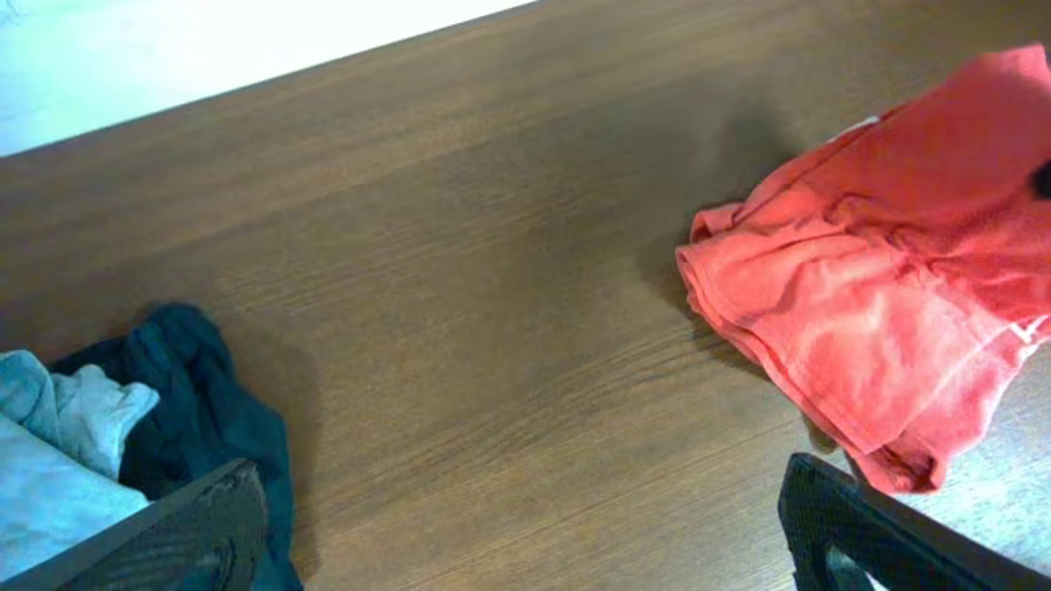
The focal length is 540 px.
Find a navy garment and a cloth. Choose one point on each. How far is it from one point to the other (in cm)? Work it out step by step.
Navy garment: pixel (209, 426), depth ≈ 38.2 cm
Cloth: pixel (866, 276), depth ≈ 43.3 cm
Difference in the image plane ≈ 51.8 cm
Depth difference = 43.3 − 38.2 = 5.1 cm
Distance = √(difference in the image plane² + depth difference²) = √(51.8² + 5.1²) = 52.1 cm
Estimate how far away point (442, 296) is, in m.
0.456
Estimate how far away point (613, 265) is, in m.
0.469
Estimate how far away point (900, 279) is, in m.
0.431
